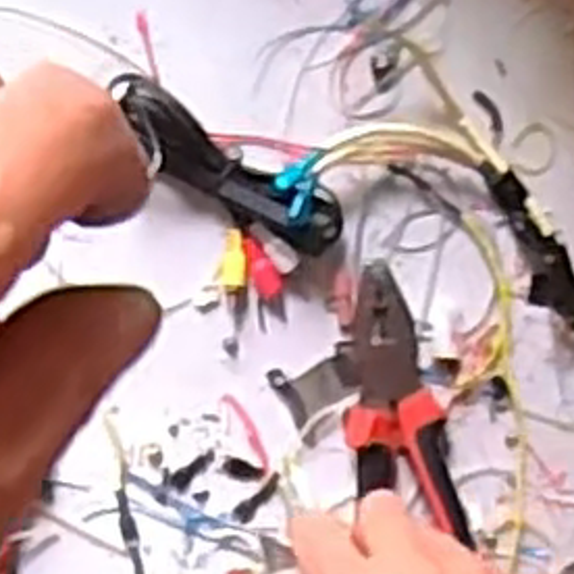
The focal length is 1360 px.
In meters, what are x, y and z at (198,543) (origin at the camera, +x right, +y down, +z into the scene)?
(-0.042, 0.119, 0.648)

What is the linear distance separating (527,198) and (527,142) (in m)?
0.03

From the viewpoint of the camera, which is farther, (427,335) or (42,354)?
(427,335)

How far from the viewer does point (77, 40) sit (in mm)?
629

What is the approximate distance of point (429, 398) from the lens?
64.2 centimetres

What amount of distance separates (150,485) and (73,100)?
0.45 meters

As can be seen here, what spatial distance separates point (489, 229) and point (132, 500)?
20.9 centimetres

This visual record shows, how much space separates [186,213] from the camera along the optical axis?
2.067ft

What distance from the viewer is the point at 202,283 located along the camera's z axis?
638mm

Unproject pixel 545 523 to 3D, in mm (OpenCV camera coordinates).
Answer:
(121, 110, 658)

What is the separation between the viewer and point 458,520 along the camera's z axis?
642 millimetres

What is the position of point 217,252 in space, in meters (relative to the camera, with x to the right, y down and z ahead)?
(-0.032, -0.016, 0.634)

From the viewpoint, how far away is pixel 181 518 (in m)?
0.65

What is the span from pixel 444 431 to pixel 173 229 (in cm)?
15.6

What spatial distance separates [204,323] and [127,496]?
0.288 feet

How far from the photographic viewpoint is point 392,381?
63.5 centimetres

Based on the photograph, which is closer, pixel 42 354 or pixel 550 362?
pixel 42 354

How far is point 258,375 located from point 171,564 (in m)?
0.10

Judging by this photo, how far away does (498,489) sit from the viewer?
655 mm

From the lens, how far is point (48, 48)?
2.036 ft
